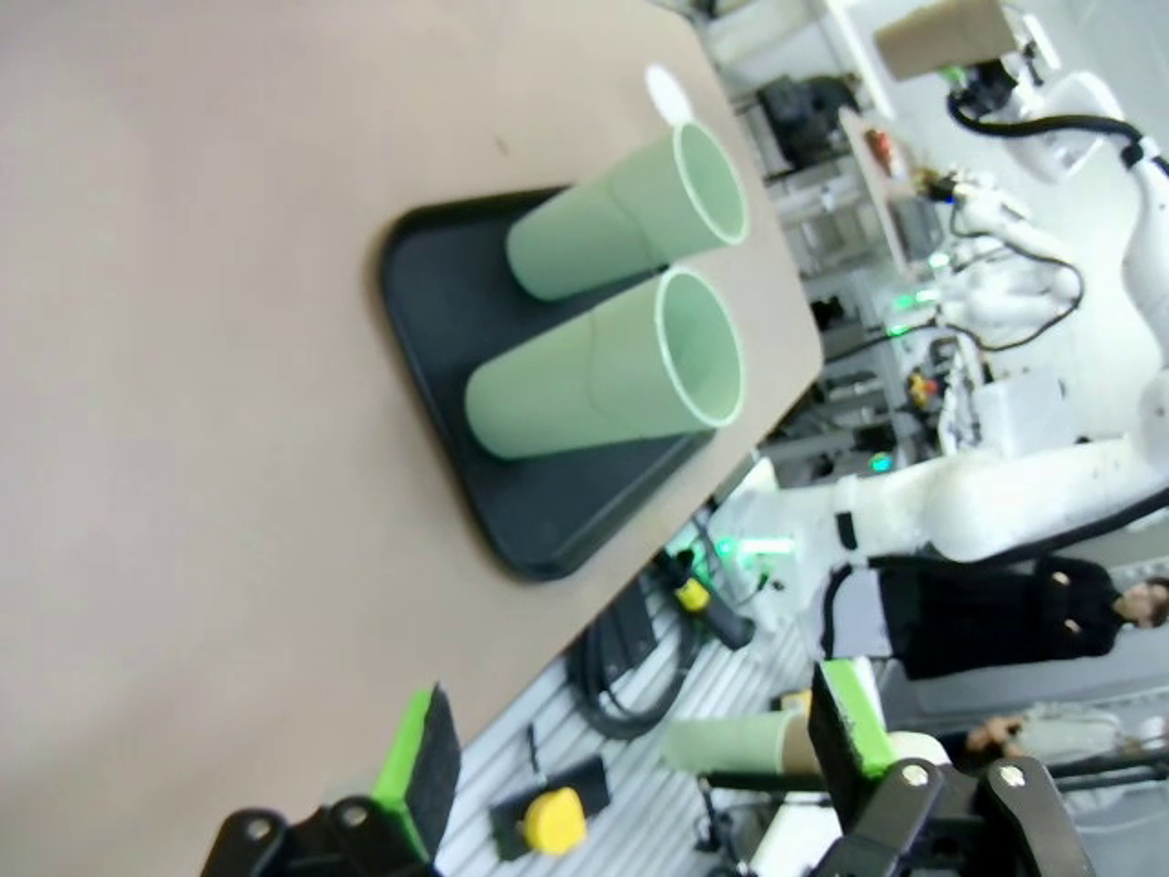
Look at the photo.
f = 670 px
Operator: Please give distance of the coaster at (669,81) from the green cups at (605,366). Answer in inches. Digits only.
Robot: 24.2
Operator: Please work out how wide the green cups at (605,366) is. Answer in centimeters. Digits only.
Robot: 7.3
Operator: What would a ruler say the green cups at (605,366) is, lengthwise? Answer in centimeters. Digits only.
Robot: 17.2
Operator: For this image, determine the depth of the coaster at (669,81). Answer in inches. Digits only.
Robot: 30.0
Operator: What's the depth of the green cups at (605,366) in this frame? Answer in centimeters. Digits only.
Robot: 33.5
